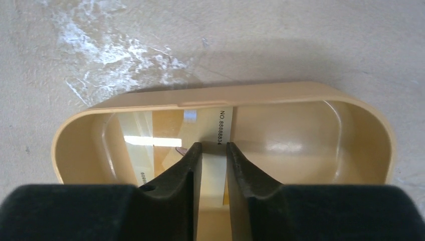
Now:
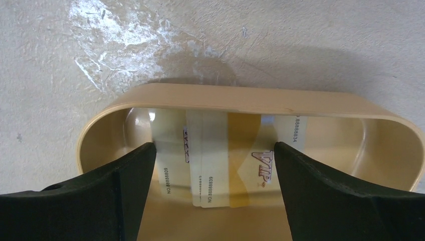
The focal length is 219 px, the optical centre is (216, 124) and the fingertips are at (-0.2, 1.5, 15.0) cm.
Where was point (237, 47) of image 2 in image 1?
[201, 57]
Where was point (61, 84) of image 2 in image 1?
[56, 101]
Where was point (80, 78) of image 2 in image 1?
[70, 95]
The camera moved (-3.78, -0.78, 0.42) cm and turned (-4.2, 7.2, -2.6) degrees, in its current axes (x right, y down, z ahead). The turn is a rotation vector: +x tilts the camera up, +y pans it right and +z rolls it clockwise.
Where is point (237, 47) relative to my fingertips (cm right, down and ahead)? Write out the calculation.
In image 1: (201, 57)
Lens distortion: small
Corrected for the turn = (201, 57) rotated by (4.2, -7.2, 2.6) degrees = (176, 36)
Shift in x = 176 − 237 = -61 px
Pixels from centre = 176 − 216 = -40 px
Depth = (focal length × move right − pixels from centre × move ahead) ÷ shift = (219 × (-3.78) − (-40) × 0.42) ÷ (-61) = (-827.82 − (-16.8)) ÷ (-61) = -811.02 ÷ (-61) = 13.3 cm
Right of the camera = (x − centre x) × depth ÷ focal length = (237 − 216) × 13.3 ÷ 219 = 1.3 cm
Down from the camera = (y − centre y) × depth ÷ focal length = (47 − 124) × 13.3 ÷ 219 = -4.7 cm
From the fingertips = (right, down, depth) − fingertips = (1.3, -4.7, 13.3) − (-0.2, 1.5, 15.0) = (1.5, -6.2, -1.7) cm
Between the fingers? no
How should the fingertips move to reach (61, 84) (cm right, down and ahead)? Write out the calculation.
In image 1: (56, 101)
Lens distortion: small
Corrected for the turn = (56, 101) rotated by (4.2, -7.2, 2.6) degrees = (9, 72)
Shift in x = 9 − 61 = -52 px
Pixels from centre = 9 − 216 = -207 px
Depth = (focal length × move right − pixels from centre × move ahead) ÷ shift = (219 × (-3.78) − (-207) × 0.42) ÷ (-52) = (-827.82 − (-86.94)) ÷ (-52) = -740.88 ÷ (-52) = 14.2 cm
Right of the camera = (x − centre x) × depth ÷ focal length = (61 − 216) × 14.2 ÷ 219 = -10.1 cm
Down from the camera = (y − centre y) × depth ÷ focal length = (84 − 124) × 14.2 ÷ 219 = -2.6 cm
From the fingertips = (right, down, depth) − fingertips = (-10.1, -2.6, 14.2) − (-0.2, 1.5, 15.0) = (-9.9, -4.1, -0.8) cm
Between the fingers? no
